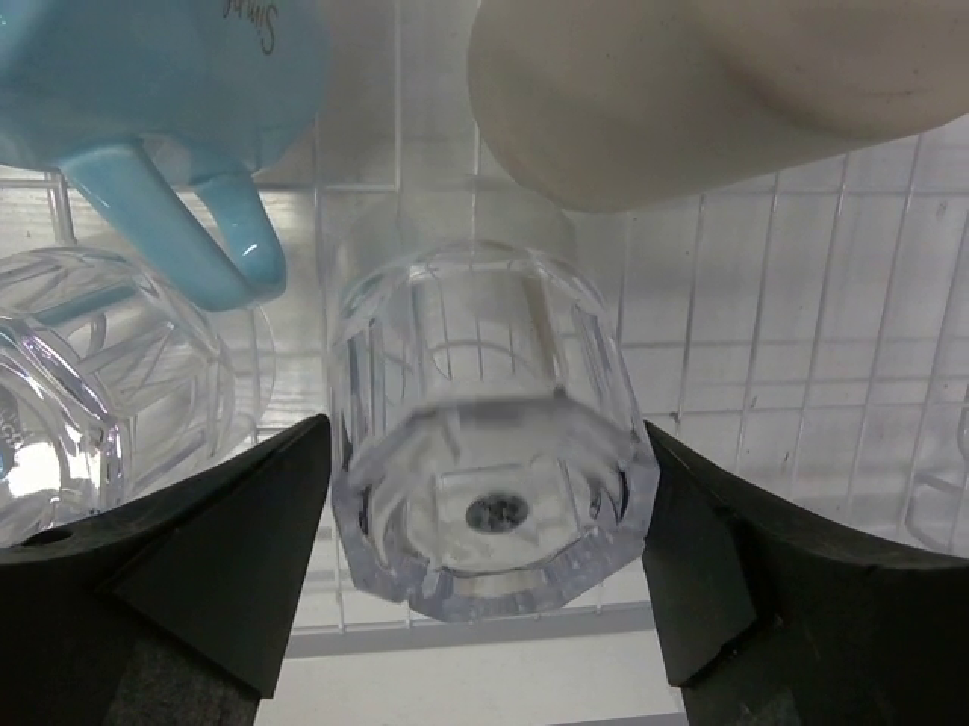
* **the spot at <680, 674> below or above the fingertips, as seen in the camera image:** Below.
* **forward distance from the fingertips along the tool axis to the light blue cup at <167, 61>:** 0.016 m.
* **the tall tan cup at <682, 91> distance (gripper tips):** 0.091 m.
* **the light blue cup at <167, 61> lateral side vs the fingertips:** Left.
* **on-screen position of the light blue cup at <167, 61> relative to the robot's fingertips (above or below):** Above.
